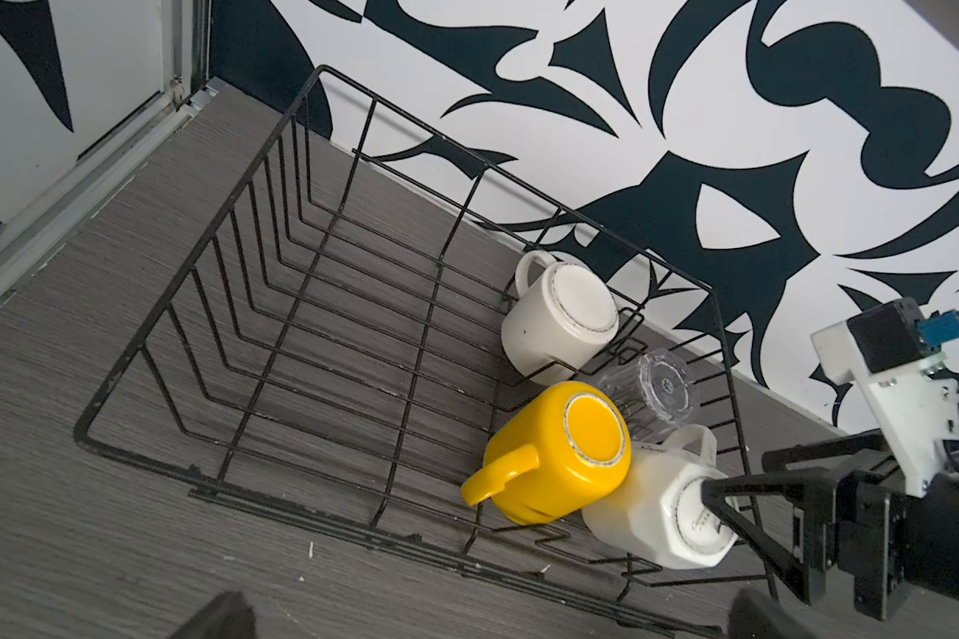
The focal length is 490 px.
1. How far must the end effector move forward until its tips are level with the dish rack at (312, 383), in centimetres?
roughly 27 cm
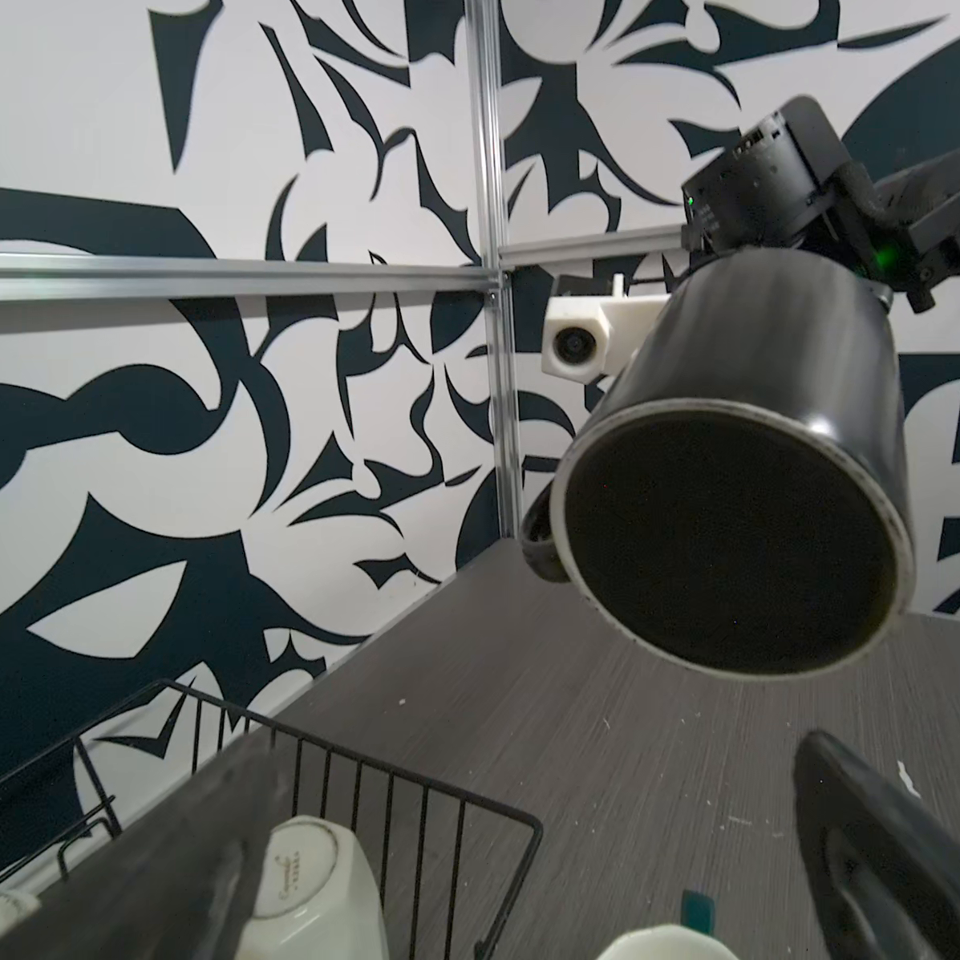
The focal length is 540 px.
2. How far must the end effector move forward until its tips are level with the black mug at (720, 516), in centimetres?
roughly 4 cm
